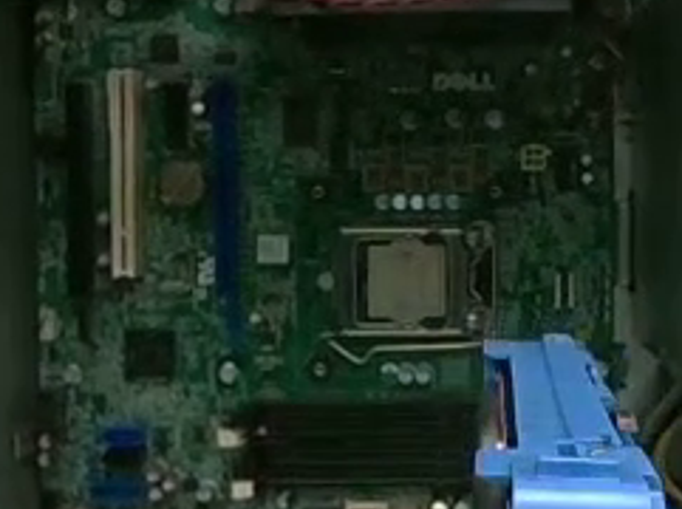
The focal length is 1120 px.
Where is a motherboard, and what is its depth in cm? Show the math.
Position in the image: (298, 210)
Endpoints: (41, 272), (615, 272)
Size in the image = 615 - 41 = 574 px
Physical size ~ 24.3 cm
Distance = focal length * physical size / size in the image = 1120 * 24.3 / 574 = 47.4 cm
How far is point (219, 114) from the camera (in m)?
0.47
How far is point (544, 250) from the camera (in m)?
0.48
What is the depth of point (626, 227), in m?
0.48
